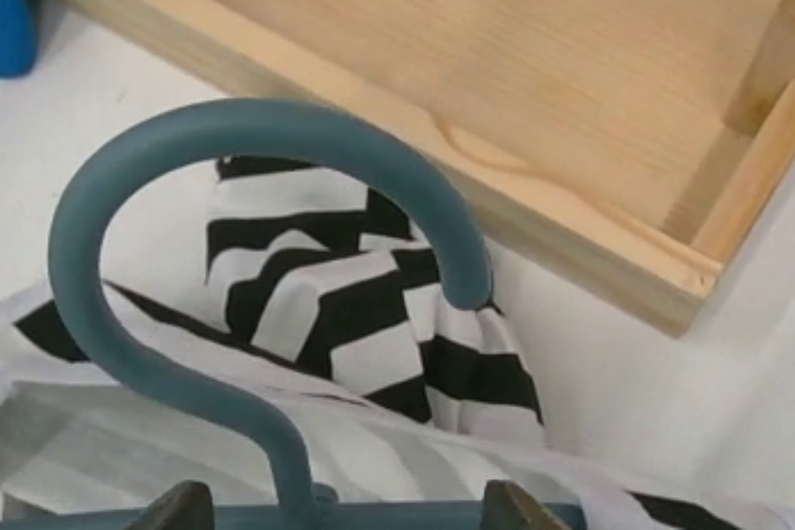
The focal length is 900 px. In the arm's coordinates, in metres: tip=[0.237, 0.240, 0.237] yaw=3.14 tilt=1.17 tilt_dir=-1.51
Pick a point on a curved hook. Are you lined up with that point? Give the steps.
Curved hook: pixel (234, 126)
Going straight down, the gripper lands at: (357, 513)
Gap right in the picture ~ -0.002 m
Gap up in the picture ~ 0.028 m
Picture right, in the arm's axes = (cos(yaw), sin(yaw)) = (cos(3.14), sin(3.14)) = (-1.000, 0.002)
Picture up, in the arm's axes = (-sin(yaw), cos(yaw)) = (-0.002, -1.000)
Move = gap right * picture right + gap up * picture up = -0.002 * (-1.000, 0.002) + 0.028 * (-0.002, -1.000) = (0.002, -0.028) m
Goal = tip + move = (0.237, 0.240) + (0.002, -0.028) = (0.239, 0.212) m
Distance to move = sqrt(0.002**2 + (-0.028)**2) = 0.028 m
Lined up (within 0.02 m)? 0.028 >= 0.02, so no
